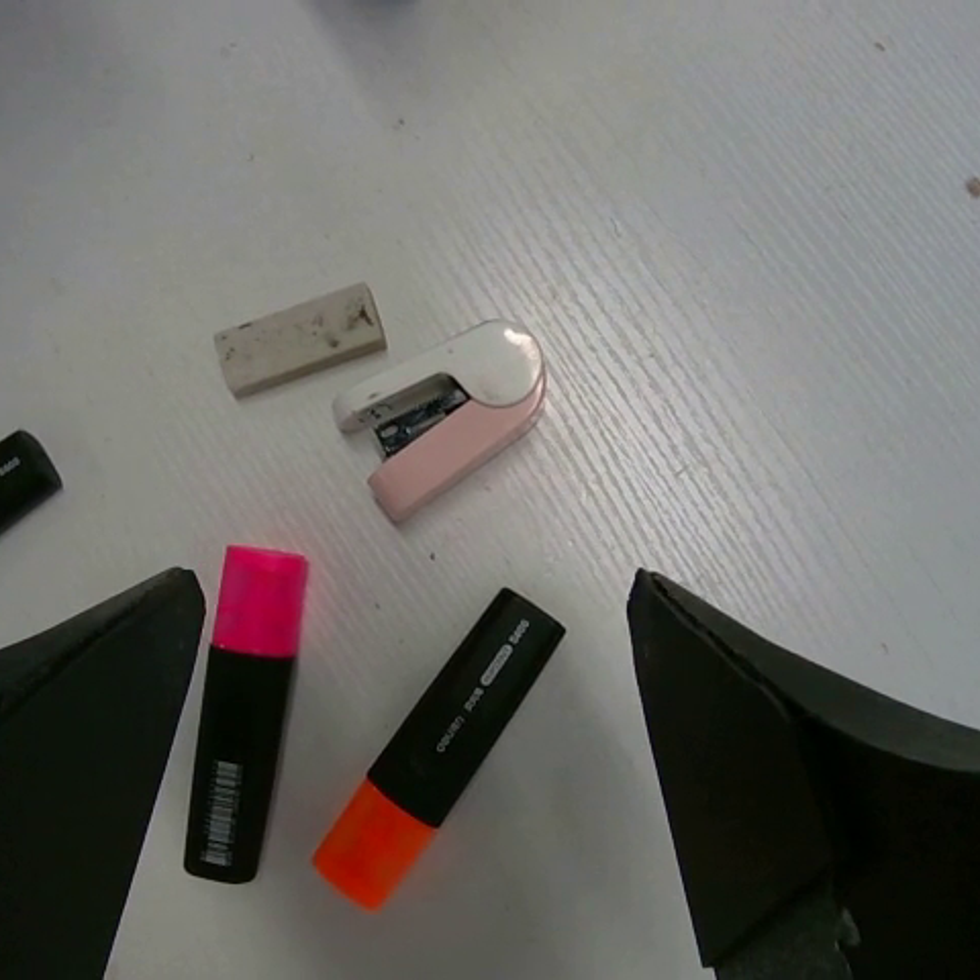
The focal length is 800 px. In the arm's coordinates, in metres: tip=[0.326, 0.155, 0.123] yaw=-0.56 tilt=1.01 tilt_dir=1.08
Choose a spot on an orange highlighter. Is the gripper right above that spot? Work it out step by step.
Orange highlighter: at (444, 740)
Going straight down, the gripper lands at: (461, 592)
Error right in the image ≈ -0.004 m
Error up in the image ≈ -0.044 m
Image right, in the arm's axes = (cos(yaw), sin(yaw)) = (cos(-0.56), sin(-0.56)) = (0.847, -0.531)
Image up, in the arm's axes = (-sin(yaw), cos(yaw)) = (0.531, 0.847)
Move = error right · image right + error up · image up = -0.004 · (0.847, -0.531) + (-0.044) · (0.531, 0.847) = (-0.027, -0.035) m
New position = tip + move = (0.326, 0.155) + (-0.027, -0.035) = (0.299, 0.120) m
Length of the move = √((-0.027)² + (-0.035)²) = 0.044 m
Lined up (within 0.02 m)? 0.044 ≥ 0.02, so no
